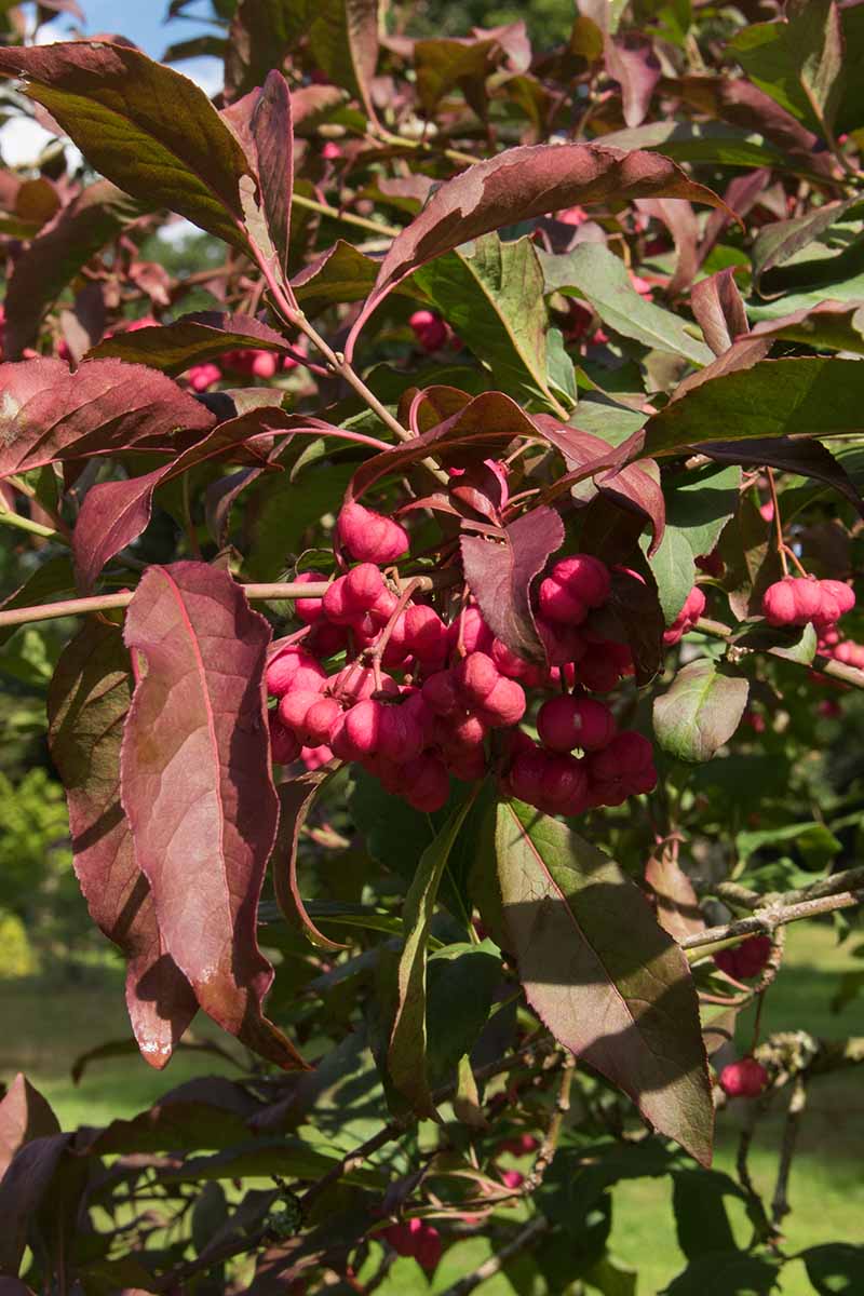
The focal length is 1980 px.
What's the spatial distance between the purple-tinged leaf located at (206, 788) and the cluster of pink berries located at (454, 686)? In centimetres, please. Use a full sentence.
A straight line from the purple-tinged leaf located at (206, 788) to the cluster of pink berries located at (454, 686) would be 5.4 centimeters long.

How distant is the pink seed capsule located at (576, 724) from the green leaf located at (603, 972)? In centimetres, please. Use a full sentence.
From the green leaf located at (603, 972) to the pink seed capsule located at (576, 724) it is 5.1 centimeters.

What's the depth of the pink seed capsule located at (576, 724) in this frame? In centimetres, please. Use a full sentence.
The pink seed capsule located at (576, 724) appears at a camera distance of 37.4 centimeters.

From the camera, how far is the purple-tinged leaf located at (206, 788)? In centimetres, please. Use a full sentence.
Along the camera's viewing axis, the purple-tinged leaf located at (206, 788) is 32.0 centimeters out.

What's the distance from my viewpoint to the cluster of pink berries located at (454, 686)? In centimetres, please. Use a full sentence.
From where the picture was taken, the cluster of pink berries located at (454, 686) is about 35.2 centimeters away.

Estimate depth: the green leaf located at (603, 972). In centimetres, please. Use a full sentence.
The green leaf located at (603, 972) has a depth from the camera of 38.6 centimeters.

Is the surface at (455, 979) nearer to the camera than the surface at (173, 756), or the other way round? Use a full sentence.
Between the surface at (173, 756) and the surface at (455, 979), the one closer to the camera is the surface at (173, 756).

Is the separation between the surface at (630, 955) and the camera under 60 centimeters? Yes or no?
yes

